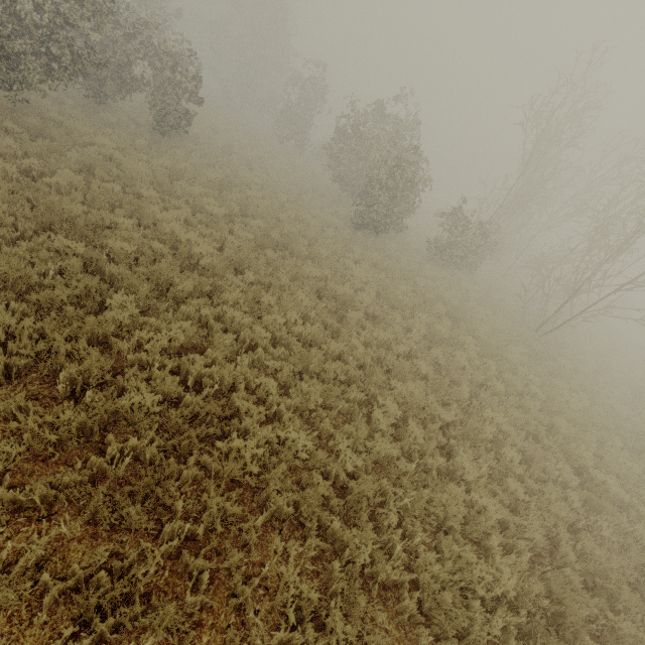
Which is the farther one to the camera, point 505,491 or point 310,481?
point 505,491

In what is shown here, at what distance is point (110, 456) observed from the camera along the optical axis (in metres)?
3.97

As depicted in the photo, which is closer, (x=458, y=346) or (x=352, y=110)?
(x=458, y=346)

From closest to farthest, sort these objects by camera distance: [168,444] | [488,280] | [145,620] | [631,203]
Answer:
[145,620], [168,444], [631,203], [488,280]

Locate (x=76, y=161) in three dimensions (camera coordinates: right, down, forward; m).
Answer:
(-7.57, -4.94, 9.91)

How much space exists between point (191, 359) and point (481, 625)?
19.0ft

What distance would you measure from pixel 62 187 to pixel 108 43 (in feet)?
35.9

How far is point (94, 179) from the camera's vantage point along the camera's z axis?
361 inches

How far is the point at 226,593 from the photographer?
140 inches

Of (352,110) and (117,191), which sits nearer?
(117,191)

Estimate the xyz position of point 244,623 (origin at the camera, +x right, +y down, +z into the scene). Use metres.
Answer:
(-0.83, 3.20, 3.43)

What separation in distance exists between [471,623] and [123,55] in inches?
863

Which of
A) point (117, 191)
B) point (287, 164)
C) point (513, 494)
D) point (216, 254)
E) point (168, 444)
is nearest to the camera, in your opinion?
point (168, 444)

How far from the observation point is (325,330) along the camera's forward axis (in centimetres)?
884

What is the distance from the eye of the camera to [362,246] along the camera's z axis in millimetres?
15695

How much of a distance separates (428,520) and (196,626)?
3417 millimetres

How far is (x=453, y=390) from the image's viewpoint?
8.05 meters

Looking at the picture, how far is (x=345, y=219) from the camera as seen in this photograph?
1858 cm

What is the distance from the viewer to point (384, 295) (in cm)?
1166

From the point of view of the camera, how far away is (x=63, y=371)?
4.26m

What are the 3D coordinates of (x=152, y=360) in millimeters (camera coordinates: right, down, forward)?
(-2855, 635, 5422)

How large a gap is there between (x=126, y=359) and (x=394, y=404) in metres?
4.96

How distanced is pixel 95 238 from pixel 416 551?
329 inches
